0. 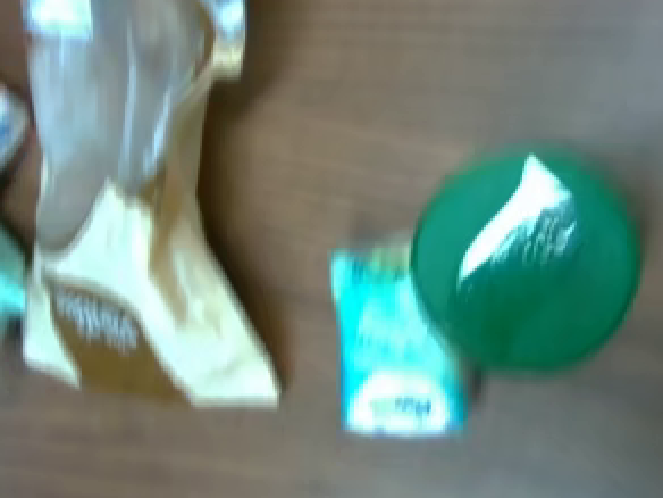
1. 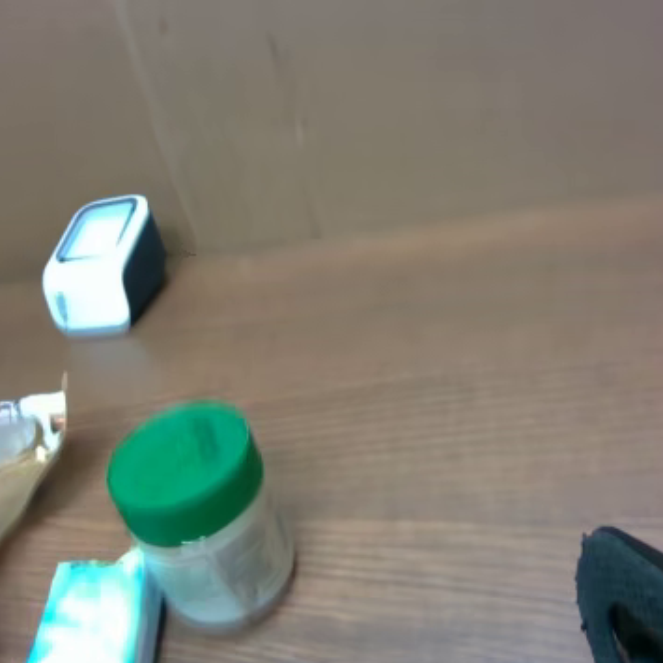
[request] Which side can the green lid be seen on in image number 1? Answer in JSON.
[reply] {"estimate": "left"}
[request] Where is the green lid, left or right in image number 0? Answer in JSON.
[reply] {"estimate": "right"}
